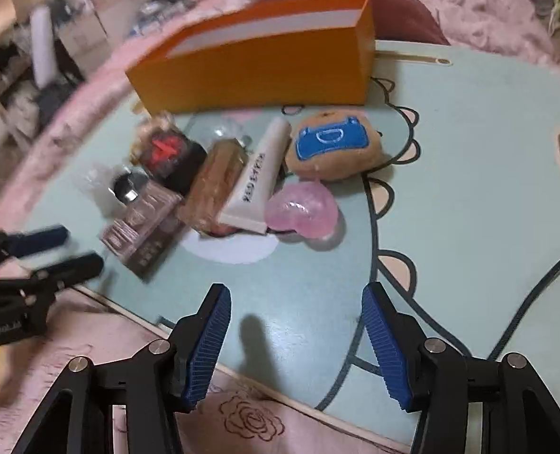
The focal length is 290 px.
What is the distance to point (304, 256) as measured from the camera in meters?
0.15

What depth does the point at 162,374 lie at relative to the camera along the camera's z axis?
69 mm

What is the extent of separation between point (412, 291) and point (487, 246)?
45 millimetres

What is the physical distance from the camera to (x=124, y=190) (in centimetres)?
20.2

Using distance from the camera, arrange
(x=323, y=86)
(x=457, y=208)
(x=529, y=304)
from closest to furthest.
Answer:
(x=529, y=304)
(x=457, y=208)
(x=323, y=86)

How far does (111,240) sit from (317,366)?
14.8 cm

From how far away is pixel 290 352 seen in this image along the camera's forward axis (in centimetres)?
12.2

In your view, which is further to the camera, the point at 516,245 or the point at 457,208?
the point at 457,208

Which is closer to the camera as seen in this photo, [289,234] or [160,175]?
[289,234]

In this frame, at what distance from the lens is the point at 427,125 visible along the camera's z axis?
0.17 m

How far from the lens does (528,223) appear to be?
0.11 metres

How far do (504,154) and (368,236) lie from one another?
4.24 inches

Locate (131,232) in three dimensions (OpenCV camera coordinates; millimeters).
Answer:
(-96, 5, 170)

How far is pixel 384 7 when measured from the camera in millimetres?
255

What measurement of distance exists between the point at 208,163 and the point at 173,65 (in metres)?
0.13

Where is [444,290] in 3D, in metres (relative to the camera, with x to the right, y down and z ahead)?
(0.072, 0.029, 0.112)

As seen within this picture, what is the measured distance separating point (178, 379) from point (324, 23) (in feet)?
1.12

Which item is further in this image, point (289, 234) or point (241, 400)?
point (289, 234)

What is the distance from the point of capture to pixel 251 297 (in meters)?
0.14

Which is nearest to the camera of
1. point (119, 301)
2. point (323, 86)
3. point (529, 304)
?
point (529, 304)

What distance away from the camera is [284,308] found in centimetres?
13.4

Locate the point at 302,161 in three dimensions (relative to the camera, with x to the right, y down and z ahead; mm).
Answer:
(12, -36, 155)

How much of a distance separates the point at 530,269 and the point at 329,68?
0.19m
